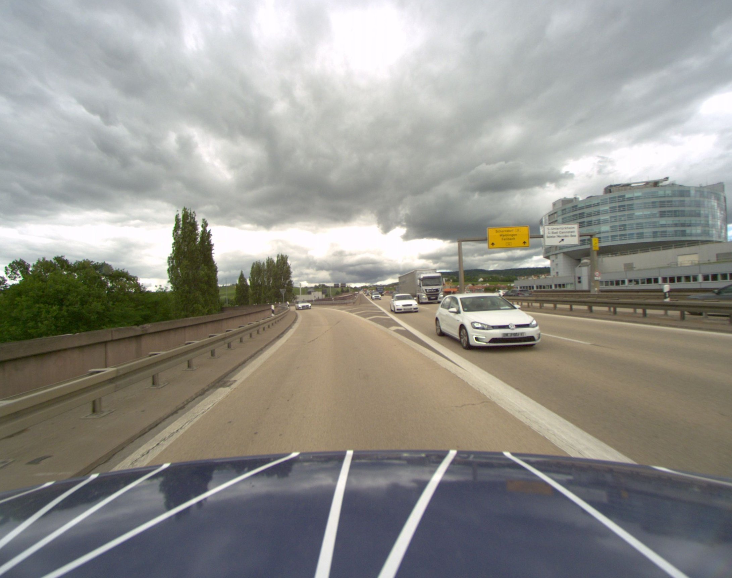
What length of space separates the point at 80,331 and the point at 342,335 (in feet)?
106

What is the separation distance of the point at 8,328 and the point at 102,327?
6563mm

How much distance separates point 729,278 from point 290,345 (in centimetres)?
8456

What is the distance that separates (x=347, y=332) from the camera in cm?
1387

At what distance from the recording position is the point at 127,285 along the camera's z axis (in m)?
40.0

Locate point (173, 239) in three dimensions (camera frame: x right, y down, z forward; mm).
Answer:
(-25550, -6501, 39500)

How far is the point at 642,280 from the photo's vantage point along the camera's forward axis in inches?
3048

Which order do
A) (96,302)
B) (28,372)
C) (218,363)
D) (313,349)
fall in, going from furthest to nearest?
(96,302), (313,349), (218,363), (28,372)

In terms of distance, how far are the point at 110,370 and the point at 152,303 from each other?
42.6 m

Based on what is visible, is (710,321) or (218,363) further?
(710,321)

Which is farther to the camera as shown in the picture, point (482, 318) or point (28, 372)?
point (482, 318)

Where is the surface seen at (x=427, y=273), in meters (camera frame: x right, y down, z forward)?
(6.97, -1.70, 35.51)

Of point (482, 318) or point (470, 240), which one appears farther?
point (470, 240)

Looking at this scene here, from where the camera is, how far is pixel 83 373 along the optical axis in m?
4.87

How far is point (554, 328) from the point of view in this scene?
11.5 meters

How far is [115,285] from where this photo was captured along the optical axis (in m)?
38.0

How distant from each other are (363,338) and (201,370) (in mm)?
6096

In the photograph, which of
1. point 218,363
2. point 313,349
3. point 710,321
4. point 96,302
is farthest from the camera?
point 96,302

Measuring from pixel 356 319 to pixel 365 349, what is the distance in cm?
1090

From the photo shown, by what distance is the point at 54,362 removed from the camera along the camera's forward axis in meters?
4.36

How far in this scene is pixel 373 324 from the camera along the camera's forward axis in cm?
1635

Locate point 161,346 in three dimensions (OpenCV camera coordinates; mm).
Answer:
(-5014, 1418, 7191)

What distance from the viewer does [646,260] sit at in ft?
241
